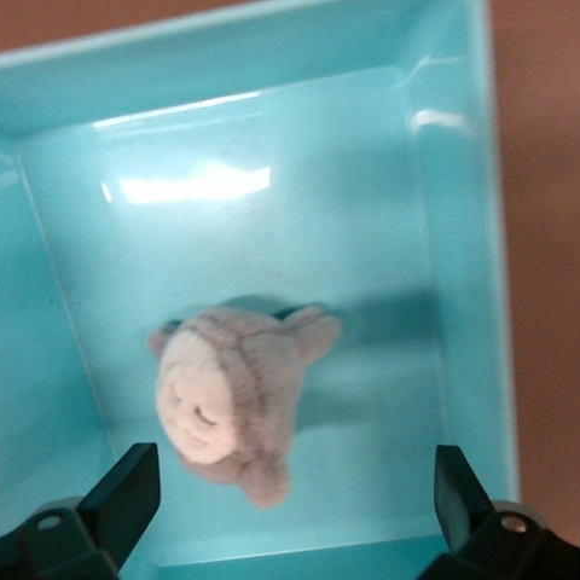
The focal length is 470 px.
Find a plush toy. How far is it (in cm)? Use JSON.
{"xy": [232, 365], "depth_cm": 22.1}
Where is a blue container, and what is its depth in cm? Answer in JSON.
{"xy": [272, 154], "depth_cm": 25.9}
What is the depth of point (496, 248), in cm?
16.8
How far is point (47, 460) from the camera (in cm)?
25.5
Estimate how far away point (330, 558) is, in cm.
32.1
